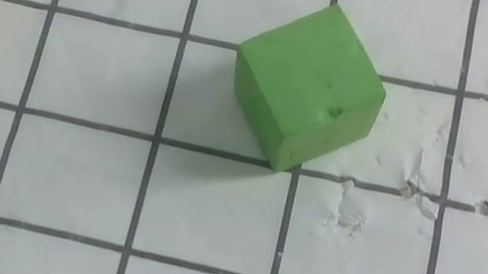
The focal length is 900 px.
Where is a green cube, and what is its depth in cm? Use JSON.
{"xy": [309, 84], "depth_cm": 27.7}
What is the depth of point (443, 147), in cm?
30.9
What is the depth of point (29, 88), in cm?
32.1
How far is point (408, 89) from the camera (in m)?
0.32
